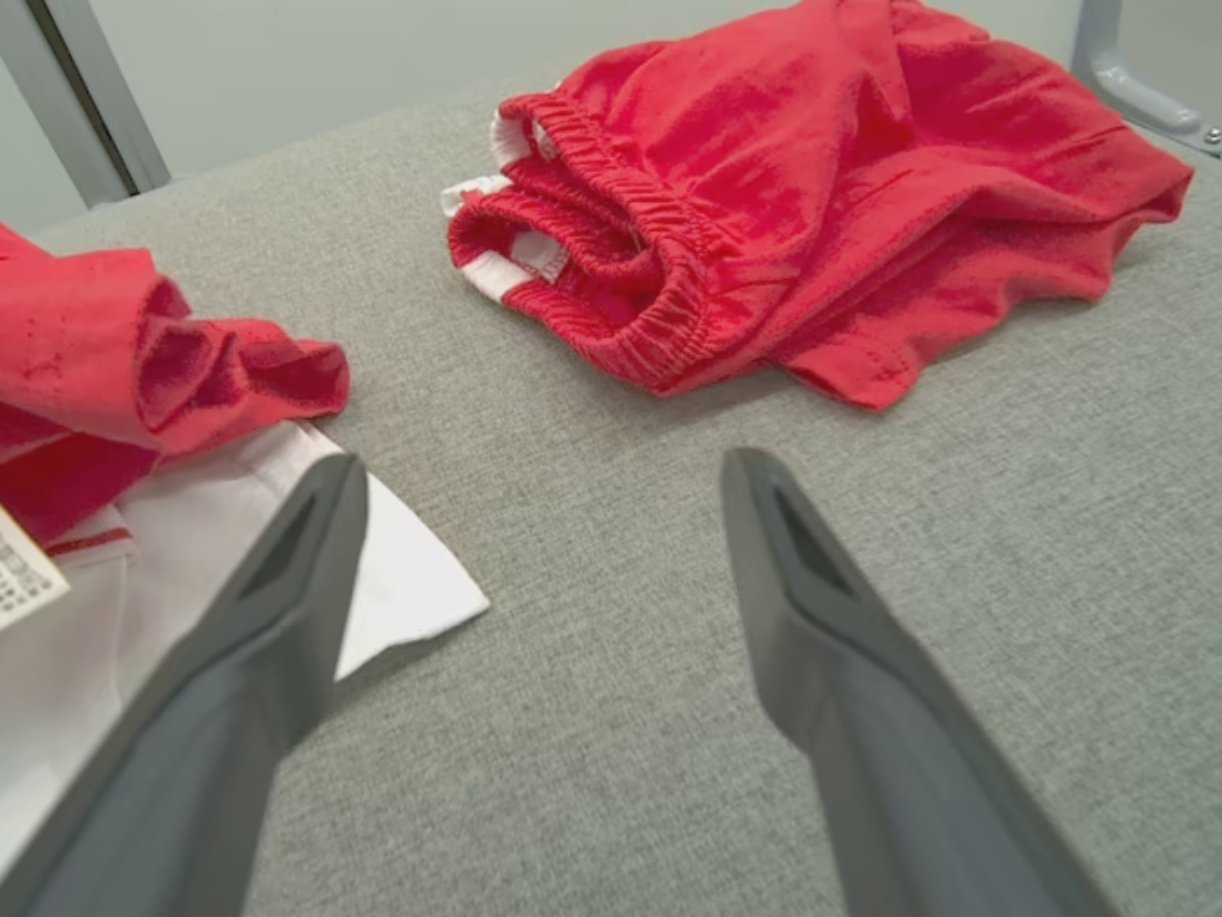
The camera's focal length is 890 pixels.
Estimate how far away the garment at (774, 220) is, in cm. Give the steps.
Physical span: about 17.5 cm
Edge pixels: (502, 303), (1118, 117)
Span in pixels = sqrt((1118 - 502)^2 + (303 - 117)^2) = 643 px
Depth = focal length * physical span / span in pixels = 890 * 17.5 / 643 = 24.2 cm
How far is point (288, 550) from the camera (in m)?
0.091
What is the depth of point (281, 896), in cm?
16.4
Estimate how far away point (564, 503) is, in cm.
21.6
